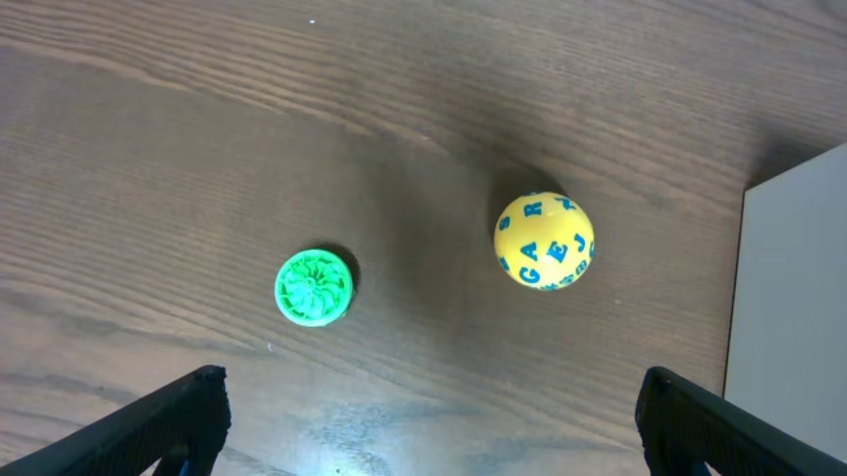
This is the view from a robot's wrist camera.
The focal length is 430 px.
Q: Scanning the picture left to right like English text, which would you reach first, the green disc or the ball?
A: The green disc
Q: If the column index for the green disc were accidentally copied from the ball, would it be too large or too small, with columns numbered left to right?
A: Too large
